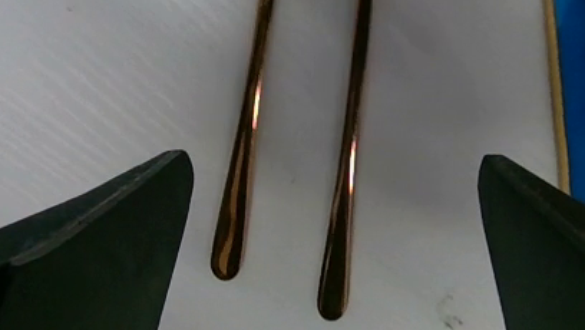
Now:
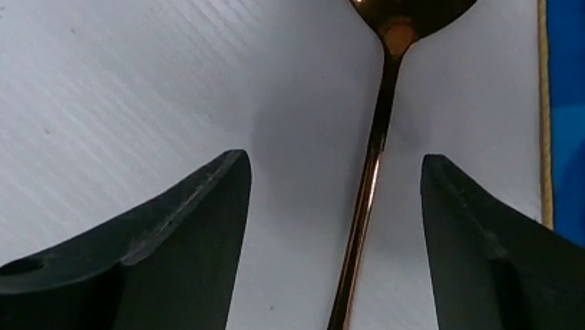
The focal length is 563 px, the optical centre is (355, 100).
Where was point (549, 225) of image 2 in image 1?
[556, 75]
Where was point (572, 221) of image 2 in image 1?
[576, 57]
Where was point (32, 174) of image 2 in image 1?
[56, 55]
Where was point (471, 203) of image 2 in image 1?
on the gripper
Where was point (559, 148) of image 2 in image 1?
out of view
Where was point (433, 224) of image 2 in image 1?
on the gripper
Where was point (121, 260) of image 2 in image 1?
on the gripper
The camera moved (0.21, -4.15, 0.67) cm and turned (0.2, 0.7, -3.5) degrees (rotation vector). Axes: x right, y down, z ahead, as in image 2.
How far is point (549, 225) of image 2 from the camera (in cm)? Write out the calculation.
Match in image 1: (556, 75)
Lens distortion: small
Corrected for the turn = (556, 75) rotated by (-0.2, -0.7, 3.5) degrees = (549, 89)
Parallax in y = 89 − 225 = -136 px
Pixels from centre = 89 − 100 = -11 px
Depth = (focal length × move down − pixels from centre × move ahead) ÷ parallax = (563 × (-4.15) − (-11) × 0.67) ÷ (-136) = (-2336.45 − (-7.37)) ÷ (-136) = -2329.08 ÷ (-136) = 17.1 cm
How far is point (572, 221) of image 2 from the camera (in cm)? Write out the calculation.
Match in image 1: (576, 57)
Lens distortion: small
Corrected for the turn = (576, 57) rotated by (-0.2, -0.7, 3.5) degrees = (570, 72)
Parallax in y = 72 − 221 = -149 px
Pixels from centre = 72 − 100 = -28 px
Depth = (focal length × move down − pixels from centre × move ahead) ÷ parallax = (563 × (-4.15) − (-28) × 0.67) ÷ (-149) = (-2336.45 − (-18.76)) ÷ (-149) = -2317.69 ÷ (-149) = 15.6 cm
